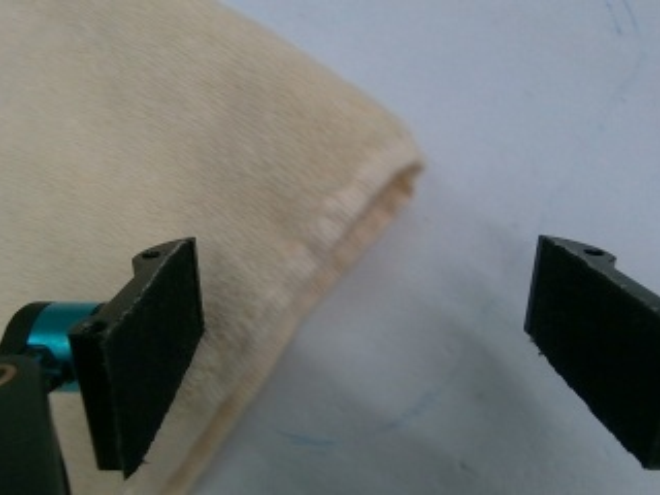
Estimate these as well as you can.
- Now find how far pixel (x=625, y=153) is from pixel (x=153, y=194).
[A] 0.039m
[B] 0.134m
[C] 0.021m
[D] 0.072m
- B
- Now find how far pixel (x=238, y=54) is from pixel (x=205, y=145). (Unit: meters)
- 0.030m
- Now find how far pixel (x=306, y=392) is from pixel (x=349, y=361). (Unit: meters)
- 0.013m
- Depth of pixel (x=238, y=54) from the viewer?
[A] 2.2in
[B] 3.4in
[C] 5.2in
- C
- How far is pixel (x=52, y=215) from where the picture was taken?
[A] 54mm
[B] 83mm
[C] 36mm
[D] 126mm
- D
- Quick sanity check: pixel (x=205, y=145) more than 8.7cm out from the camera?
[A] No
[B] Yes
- B
